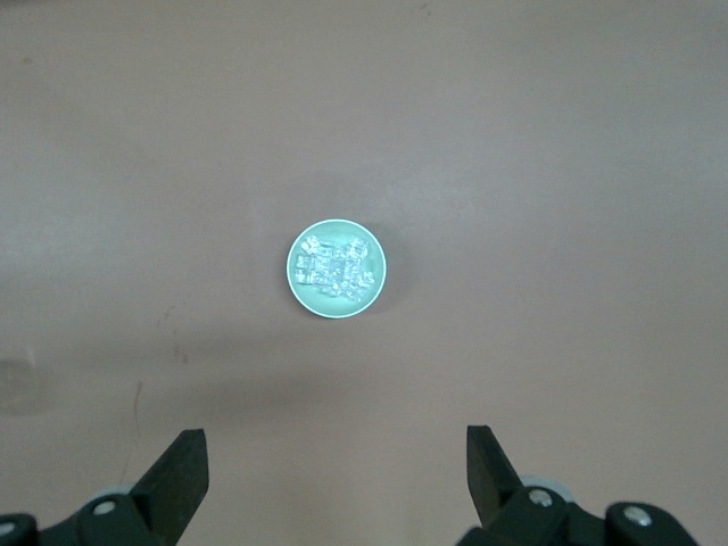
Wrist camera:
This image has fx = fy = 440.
(1) Guess how far the ice located at (333,266) is from the lens. Roughly is fine.
Solution: The depth is 0.63 metres.
(2) Could you tell me how far apart the spot at (80,36) and the ice located at (333,266) really are? Roughly is fine.
Solution: Best guess: 0.48 metres.
(3) What is the distance between the camera and the spot at (184,408)? Roughly is fine.
Solution: The spot at (184,408) sits about 0.65 metres away.
(4) So how far away from us is the spot at (29,364) in this picture? Roughly is fine.
Solution: Around 0.64 metres.
